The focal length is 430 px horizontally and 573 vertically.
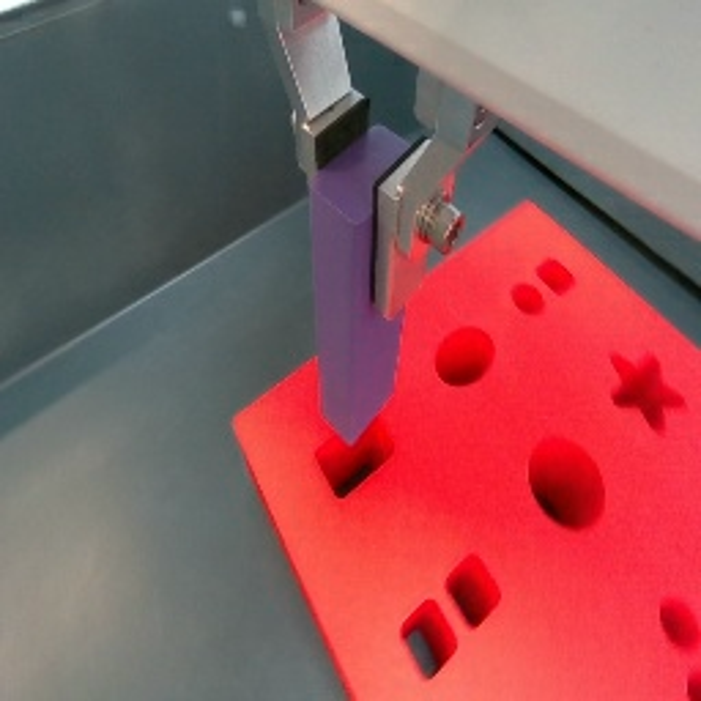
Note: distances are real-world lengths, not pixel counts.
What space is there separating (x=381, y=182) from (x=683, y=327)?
0.30 metres

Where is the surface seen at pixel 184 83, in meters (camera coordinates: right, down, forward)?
(-0.108, -0.137, 0.291)

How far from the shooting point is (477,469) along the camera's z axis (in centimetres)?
20.5

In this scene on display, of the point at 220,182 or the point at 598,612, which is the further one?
the point at 220,182

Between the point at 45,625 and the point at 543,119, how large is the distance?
28.2 cm

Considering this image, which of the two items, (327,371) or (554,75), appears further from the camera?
(327,371)

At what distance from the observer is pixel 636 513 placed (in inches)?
7.60

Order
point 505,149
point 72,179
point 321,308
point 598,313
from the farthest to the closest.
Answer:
point 505,149
point 72,179
point 598,313
point 321,308

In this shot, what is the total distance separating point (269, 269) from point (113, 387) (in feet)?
0.42

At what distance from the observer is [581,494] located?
0.21 m

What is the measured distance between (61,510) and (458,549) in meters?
0.23

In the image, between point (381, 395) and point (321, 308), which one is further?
point (381, 395)

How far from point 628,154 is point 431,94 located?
0.05 meters

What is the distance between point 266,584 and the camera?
9.11 inches

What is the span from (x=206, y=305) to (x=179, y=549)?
0.14 metres

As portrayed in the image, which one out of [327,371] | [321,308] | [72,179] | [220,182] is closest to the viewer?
[321,308]

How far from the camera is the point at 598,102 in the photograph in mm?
61

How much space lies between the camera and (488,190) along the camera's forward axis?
0.38m

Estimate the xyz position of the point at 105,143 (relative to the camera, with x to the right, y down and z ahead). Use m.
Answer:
(-0.155, -0.101, 0.277)

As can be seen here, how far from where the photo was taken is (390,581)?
7.23 inches

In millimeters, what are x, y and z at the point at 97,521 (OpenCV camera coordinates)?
(-145, 76, 250)

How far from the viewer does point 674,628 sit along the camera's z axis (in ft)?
0.59

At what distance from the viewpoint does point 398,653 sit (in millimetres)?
171
